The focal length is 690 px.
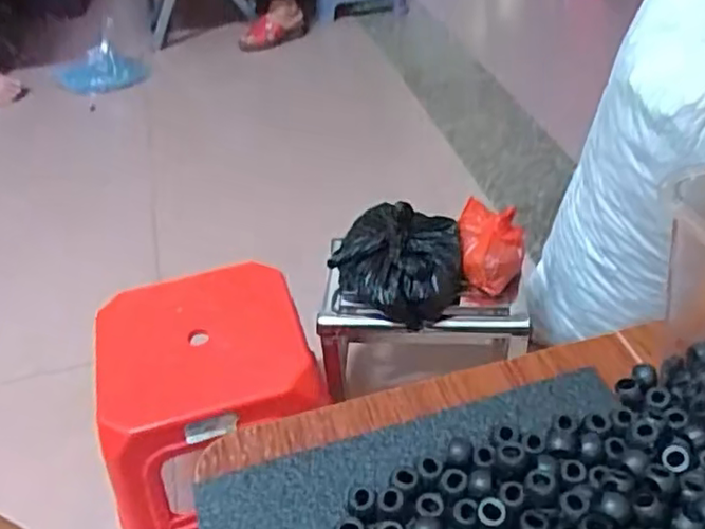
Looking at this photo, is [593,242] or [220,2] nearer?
[593,242]

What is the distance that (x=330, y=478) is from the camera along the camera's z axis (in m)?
0.38

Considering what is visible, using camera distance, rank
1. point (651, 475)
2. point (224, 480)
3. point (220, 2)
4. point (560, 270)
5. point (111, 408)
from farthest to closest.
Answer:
point (220, 2) > point (560, 270) > point (111, 408) > point (224, 480) > point (651, 475)

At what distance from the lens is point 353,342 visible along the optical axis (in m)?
1.12

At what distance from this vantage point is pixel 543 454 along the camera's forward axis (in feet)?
1.21

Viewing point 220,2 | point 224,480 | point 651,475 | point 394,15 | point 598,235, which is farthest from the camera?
point 394,15

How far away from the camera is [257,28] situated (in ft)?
7.66

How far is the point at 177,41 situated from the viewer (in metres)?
2.45

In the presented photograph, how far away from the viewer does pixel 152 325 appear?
35.10 inches

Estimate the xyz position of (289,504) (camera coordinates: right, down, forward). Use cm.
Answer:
(-3.4, 12.8, 37.3)

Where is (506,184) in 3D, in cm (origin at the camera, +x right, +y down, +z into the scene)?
(36.1, -18.7, 159.7)

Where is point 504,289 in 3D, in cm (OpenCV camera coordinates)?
(21.3, 3.5, 95.7)

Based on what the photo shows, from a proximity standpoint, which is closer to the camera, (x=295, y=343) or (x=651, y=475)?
(x=651, y=475)

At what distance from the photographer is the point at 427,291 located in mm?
929

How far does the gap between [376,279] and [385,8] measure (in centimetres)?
188.2

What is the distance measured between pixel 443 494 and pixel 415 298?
573mm

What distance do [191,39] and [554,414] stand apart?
2.36m

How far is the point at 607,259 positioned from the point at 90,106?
1670 millimetres

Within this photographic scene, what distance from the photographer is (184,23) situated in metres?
2.52

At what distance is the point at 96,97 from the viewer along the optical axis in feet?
6.80

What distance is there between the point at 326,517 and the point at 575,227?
2.461ft

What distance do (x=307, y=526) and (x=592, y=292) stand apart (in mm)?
740
